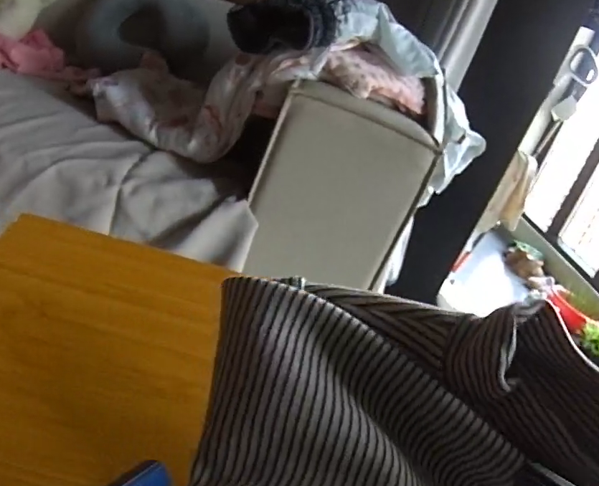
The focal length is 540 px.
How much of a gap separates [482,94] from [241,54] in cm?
66.0

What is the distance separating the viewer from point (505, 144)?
130.0 cm

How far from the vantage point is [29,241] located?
0.360 metres

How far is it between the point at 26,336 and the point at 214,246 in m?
0.508

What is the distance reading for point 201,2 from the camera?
1.193m

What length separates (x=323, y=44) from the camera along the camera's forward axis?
740mm

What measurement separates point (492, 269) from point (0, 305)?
2.857 m

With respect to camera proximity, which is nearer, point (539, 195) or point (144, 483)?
point (144, 483)

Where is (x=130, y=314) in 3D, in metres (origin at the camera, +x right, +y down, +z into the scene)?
(-0.108, 0.042, 0.328)

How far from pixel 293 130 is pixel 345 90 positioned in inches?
4.21

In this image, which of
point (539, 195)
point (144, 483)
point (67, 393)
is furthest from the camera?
point (539, 195)

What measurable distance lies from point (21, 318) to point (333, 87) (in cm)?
61.0

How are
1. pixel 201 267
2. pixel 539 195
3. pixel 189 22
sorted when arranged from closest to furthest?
pixel 201 267
pixel 189 22
pixel 539 195

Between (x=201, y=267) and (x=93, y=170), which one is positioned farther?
(x=93, y=170)

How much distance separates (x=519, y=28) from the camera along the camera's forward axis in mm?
1157

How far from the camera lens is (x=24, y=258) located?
1.108 ft

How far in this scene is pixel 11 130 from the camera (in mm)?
767

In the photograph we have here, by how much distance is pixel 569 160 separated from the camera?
3440 mm

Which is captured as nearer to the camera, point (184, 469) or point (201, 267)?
point (184, 469)

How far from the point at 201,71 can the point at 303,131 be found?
55.6cm

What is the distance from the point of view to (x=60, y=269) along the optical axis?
34.2cm

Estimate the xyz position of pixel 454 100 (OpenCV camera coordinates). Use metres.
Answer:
(0.306, -0.297, 1.041)

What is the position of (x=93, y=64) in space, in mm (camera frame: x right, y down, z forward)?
(-473, -427, 1138)
